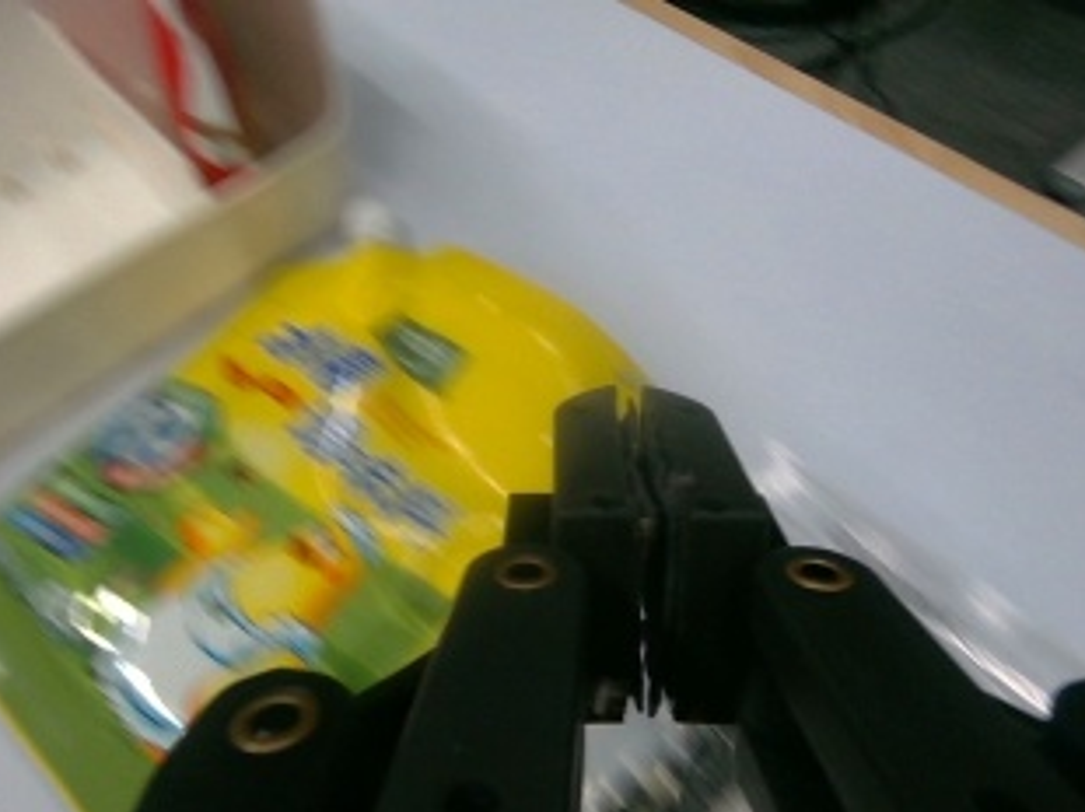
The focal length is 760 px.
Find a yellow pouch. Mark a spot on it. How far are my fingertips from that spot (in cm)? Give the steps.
Where the fingertips would meet: pixel (611, 463), depth ≈ 11.2 cm
Yellow pouch: pixel (320, 474), depth ≈ 22.9 cm
Forward = object depth - fingertip depth = 22.9 - 11.2 = 11.7 cm
Right of the fingertips ≈ -7.8 cm
Down from the fingertips ≈ 1.0 cm
Straight-line distance = √(forward² + right² + down²) = √(11.7² + (-7.8)² + 1.0²) = 14.1 cm
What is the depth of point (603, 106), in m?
0.350
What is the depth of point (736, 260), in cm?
29.6
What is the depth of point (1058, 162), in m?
1.170
